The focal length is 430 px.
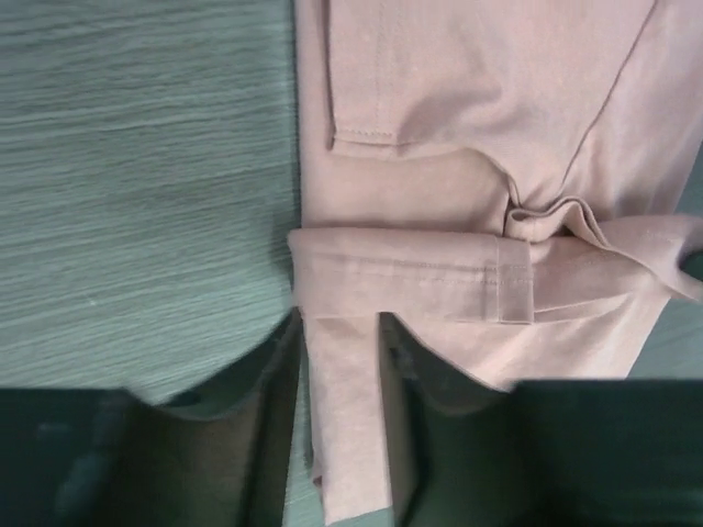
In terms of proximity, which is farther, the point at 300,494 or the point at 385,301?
the point at 300,494

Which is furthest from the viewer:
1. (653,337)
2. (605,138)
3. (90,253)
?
(653,337)

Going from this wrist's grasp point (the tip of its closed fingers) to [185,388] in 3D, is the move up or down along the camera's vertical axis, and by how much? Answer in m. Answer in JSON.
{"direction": "down", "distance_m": 0.040}

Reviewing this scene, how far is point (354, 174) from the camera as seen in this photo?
186mm

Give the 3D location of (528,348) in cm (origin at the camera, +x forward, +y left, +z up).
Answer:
(24.3, -10.0, -4.7)

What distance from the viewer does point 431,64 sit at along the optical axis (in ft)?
0.571

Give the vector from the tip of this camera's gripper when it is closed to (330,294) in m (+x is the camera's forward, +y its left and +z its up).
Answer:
(0.035, 0.006, 0.006)

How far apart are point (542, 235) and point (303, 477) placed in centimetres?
19.2

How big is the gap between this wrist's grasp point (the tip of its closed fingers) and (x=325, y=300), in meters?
0.037

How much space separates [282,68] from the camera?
0.166m

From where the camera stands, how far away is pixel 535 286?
217mm

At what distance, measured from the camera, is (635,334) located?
263mm

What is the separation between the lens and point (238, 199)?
180 millimetres

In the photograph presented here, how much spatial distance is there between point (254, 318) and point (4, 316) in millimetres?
97

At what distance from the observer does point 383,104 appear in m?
0.175

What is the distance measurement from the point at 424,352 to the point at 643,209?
213mm

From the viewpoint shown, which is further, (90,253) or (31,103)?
(90,253)

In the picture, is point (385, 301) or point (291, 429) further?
point (385, 301)

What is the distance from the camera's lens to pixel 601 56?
7.93 inches

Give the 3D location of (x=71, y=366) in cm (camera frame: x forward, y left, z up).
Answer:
(18.3, 12.0, -4.3)

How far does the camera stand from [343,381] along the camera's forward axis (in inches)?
8.15

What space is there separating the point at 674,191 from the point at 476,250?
0.483ft

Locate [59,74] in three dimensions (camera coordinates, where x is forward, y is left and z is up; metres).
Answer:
(0.144, 0.099, 0.065)

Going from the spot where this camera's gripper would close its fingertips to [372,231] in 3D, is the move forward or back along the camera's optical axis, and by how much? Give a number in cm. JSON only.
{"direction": "forward", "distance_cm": 4.1}

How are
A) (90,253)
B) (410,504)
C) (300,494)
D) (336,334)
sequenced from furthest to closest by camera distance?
(300,494)
(336,334)
(90,253)
(410,504)

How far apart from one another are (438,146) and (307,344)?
0.106 meters

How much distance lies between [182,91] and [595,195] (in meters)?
0.207
